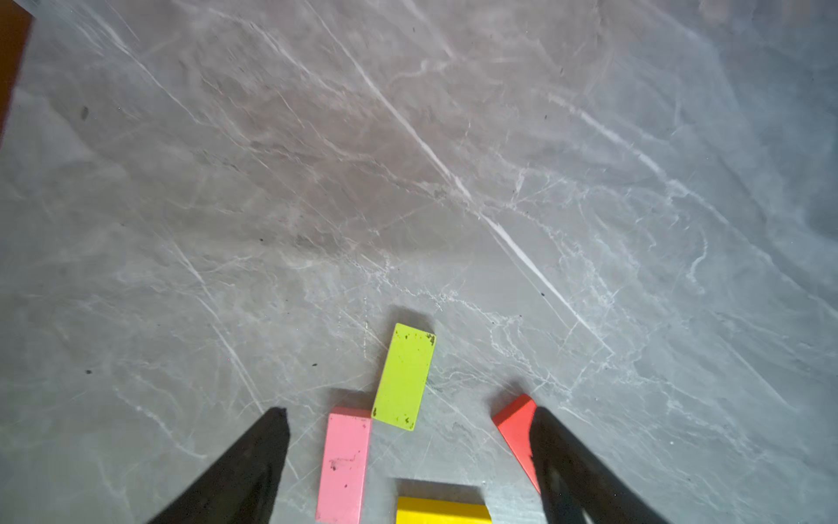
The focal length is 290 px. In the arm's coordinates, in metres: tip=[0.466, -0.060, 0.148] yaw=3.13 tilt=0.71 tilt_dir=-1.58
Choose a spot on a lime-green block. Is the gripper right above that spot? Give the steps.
Lime-green block: at (411, 344)
Where the gripper would land: (405, 379)
Error right in the picture ~ 0.005 m
Error up in the picture ~ 0.021 m
Picture right, in the arm's axes = (cos(yaw), sin(yaw)) = (cos(3.13), sin(3.13)) = (-1.000, 0.012)
Picture up, in the arm's axes = (-sin(yaw), cos(yaw)) = (-0.012, -1.000)
Move = error right * picture right + error up * picture up = 0.005 * (-1.000, 0.012) + 0.021 * (-0.012, -1.000) = (-0.005, -0.021) m
Target = tip + move = (0.466, -0.060) + (-0.005, -0.021) = (0.461, -0.081) m
Length of the move = sqrt((-0.005)**2 + (-0.021)**2) = 0.022 m
Lined up (within 0.02 m)? 0.022 >= 0.02, so no
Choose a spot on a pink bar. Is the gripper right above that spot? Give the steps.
Pink bar: at (341, 474)
Where the gripper would land: (405, 379)
Error right in the picture ~ -0.040 m
Error up in the picture ~ -0.053 m
Picture right, in the arm's axes = (cos(yaw), sin(yaw)) = (cos(3.13), sin(3.13)) = (-1.000, 0.012)
Picture up, in the arm's axes = (-sin(yaw), cos(yaw)) = (-0.012, -1.000)
Move = error right * picture right + error up * picture up = -0.040 * (-1.000, 0.012) + (-0.053) * (-0.012, -1.000) = (0.041, 0.053) m
Target = tip + move = (0.466, -0.060) + (0.041, 0.053) = (0.507, -0.007) m
Length of the move = sqrt(0.041**2 + 0.053**2) = 0.067 m
Lined up (within 0.02 m)? 0.067 >= 0.02, so no
